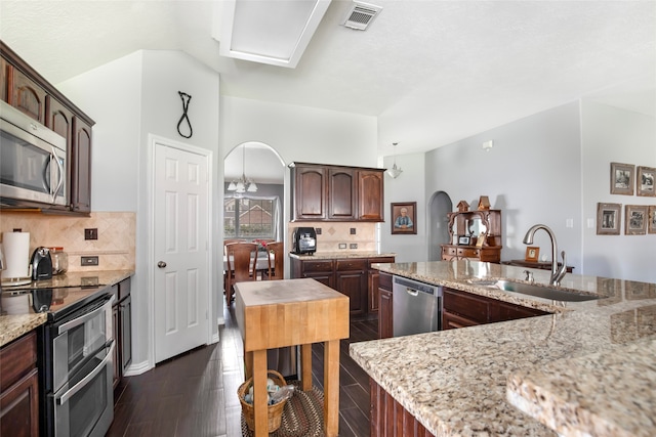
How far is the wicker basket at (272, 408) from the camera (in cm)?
184.2
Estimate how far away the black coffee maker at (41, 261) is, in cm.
227.1
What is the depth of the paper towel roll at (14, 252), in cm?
211.3
